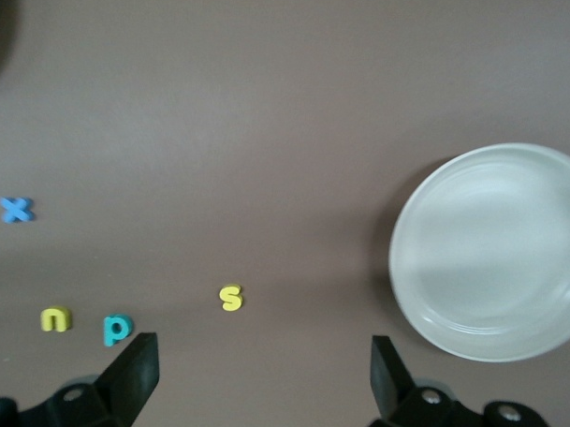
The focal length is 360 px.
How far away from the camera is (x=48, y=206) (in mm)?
359

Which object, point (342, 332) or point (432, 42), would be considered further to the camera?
point (342, 332)

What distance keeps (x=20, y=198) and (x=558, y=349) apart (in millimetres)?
548

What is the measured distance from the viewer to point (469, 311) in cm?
34.3

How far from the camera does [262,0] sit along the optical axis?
32.2 centimetres

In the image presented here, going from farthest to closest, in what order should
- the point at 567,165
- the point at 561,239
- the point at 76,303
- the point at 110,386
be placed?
the point at 76,303
the point at 561,239
the point at 567,165
the point at 110,386

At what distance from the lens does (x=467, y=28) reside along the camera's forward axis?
31.5 centimetres

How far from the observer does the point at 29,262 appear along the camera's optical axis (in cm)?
36.7

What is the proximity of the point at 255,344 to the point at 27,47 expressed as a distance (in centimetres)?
35.7

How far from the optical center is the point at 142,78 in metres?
0.337

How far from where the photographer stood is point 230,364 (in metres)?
0.369

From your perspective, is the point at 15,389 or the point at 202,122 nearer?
the point at 202,122

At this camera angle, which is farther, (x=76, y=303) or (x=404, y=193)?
(x=76, y=303)

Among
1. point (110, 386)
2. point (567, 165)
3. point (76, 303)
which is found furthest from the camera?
point (76, 303)

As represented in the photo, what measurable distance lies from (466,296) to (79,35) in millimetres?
439

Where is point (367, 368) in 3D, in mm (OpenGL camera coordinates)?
(83, -156, -361)

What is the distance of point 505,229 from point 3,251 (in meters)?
0.492

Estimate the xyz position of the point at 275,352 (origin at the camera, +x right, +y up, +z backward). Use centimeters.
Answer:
(-0.9, -14.0, -36.5)

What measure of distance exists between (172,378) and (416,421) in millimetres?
339

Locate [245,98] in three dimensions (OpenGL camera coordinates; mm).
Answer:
(-36, 106, -334)

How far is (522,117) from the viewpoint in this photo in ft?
1.057

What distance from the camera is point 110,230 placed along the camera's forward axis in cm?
35.8

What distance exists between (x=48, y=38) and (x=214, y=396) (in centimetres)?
38.4
